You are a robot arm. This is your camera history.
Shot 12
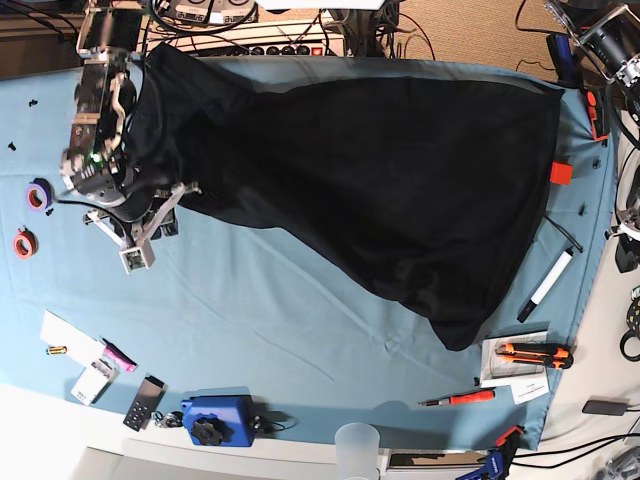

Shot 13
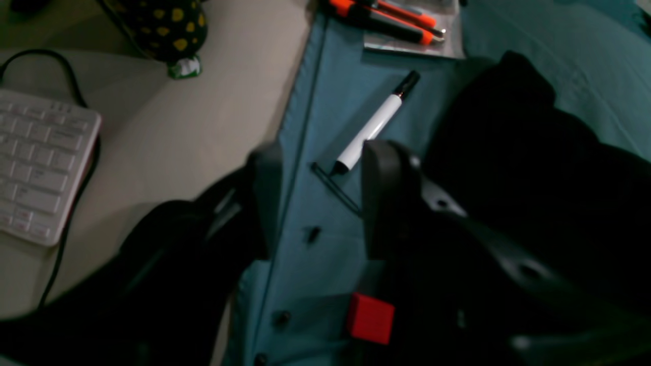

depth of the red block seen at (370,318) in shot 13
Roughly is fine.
roughly 9 in
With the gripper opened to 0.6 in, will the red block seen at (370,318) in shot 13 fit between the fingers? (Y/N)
N
